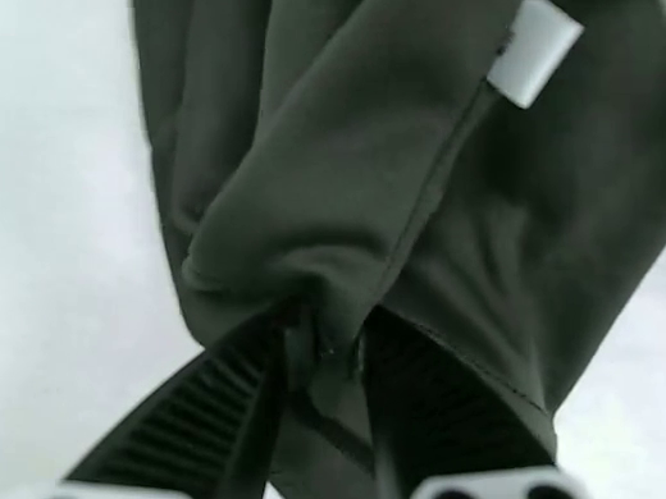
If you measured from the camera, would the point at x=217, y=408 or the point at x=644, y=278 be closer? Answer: point at x=217, y=408
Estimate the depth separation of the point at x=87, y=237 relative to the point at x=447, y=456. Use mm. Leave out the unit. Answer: 100
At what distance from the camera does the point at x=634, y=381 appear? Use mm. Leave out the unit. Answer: 171
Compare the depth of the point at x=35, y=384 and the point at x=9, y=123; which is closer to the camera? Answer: point at x=9, y=123
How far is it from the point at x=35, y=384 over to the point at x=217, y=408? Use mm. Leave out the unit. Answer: 144
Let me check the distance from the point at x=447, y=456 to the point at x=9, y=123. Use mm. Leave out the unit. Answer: 161
